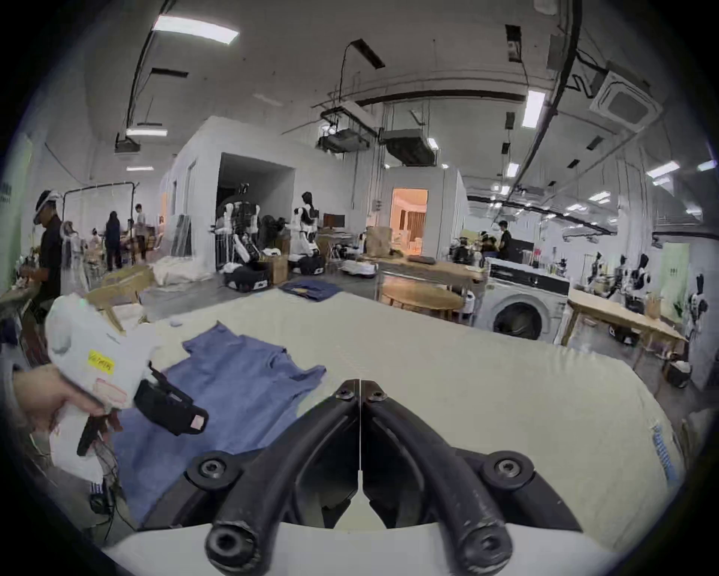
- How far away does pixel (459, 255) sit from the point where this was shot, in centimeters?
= 247.0
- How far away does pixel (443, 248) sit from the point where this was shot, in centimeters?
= 580.8
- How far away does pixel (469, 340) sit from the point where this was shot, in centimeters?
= 75.5
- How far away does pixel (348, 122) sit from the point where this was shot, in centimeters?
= 475.2
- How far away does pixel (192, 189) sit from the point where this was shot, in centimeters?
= 279.5
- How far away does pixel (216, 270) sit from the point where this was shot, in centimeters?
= 347.0
